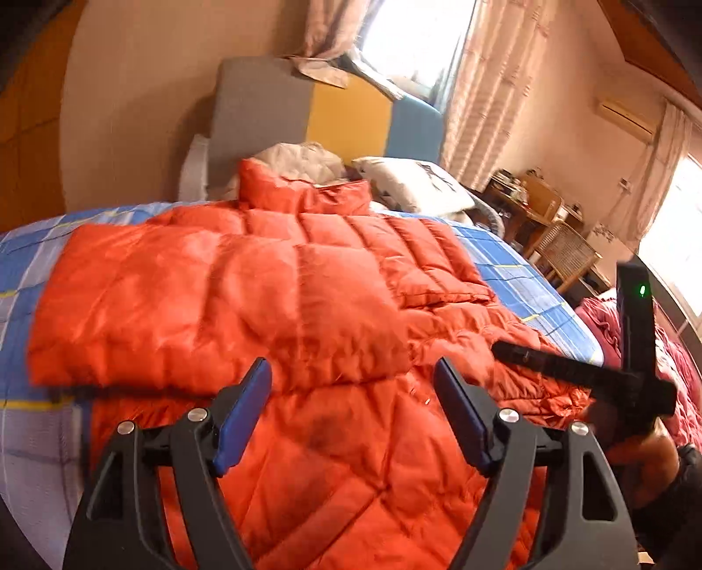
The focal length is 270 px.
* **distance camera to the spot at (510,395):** 21.1 centimeters
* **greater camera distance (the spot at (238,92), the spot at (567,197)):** The spot at (567,197)
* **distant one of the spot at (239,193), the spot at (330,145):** The spot at (330,145)
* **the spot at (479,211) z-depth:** 115.0 centimeters
